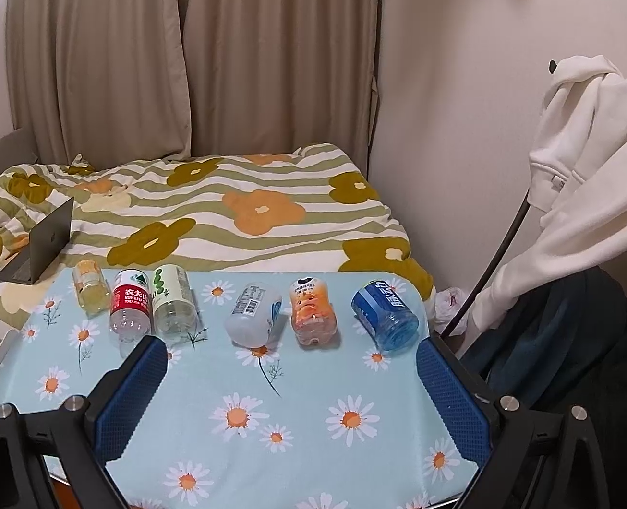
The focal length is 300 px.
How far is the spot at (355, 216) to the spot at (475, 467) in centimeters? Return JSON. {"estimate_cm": 85.3}
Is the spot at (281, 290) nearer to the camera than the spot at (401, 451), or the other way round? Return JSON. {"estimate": "spot at (401, 451)"}
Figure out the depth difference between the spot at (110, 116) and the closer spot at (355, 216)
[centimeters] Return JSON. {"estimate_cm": 21.9}
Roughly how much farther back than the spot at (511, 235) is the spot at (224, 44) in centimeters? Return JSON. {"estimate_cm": 71.3}
